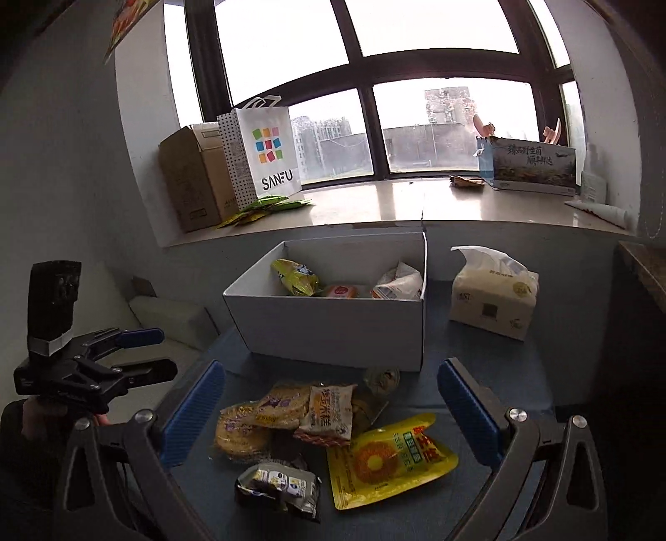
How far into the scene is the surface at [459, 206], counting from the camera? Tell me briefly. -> 49.8cm from the camera.
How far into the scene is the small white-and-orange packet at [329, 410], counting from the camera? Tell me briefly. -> 24.7cm from the camera.
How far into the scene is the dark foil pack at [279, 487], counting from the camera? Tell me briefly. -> 16.7cm from the camera.
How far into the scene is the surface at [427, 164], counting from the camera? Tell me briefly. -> 87.9cm from the camera.
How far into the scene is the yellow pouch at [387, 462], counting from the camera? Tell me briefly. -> 20.7cm from the camera.
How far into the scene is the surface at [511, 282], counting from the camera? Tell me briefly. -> 30.1cm from the camera.
